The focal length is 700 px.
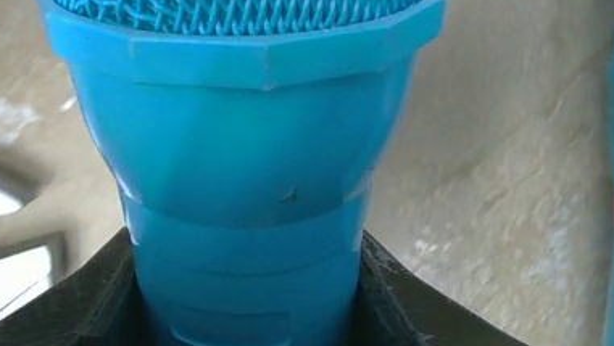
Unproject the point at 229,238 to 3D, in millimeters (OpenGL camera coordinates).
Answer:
(-9, -8, -82)

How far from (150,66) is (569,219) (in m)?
0.14

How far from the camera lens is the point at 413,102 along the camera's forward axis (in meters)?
0.17

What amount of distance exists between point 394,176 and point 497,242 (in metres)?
0.03

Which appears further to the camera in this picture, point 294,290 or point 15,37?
point 15,37

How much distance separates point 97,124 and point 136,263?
0.99 inches

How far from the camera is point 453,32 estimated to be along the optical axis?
163 millimetres

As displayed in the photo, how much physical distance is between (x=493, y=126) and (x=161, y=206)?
108 millimetres

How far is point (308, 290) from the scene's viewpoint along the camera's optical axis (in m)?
0.09

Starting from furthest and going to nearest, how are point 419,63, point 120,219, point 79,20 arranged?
point 120,219 > point 419,63 > point 79,20

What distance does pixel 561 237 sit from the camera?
17.7 centimetres

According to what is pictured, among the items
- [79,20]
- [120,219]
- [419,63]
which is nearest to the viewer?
[79,20]

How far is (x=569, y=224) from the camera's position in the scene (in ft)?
0.57

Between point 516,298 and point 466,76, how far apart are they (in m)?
0.06

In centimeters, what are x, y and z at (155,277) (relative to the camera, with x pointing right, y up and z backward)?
(-2.0, -1.4, -9.1)

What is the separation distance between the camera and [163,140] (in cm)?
7.4

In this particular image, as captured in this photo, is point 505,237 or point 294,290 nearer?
point 294,290

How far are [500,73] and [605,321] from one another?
7.0cm

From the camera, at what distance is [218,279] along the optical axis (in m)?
0.09

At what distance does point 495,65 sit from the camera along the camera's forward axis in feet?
0.54

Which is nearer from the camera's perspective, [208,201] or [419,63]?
[208,201]

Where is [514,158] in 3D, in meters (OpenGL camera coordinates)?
(0.049, 0.004, -0.171)

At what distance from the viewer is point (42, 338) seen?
3.07 inches
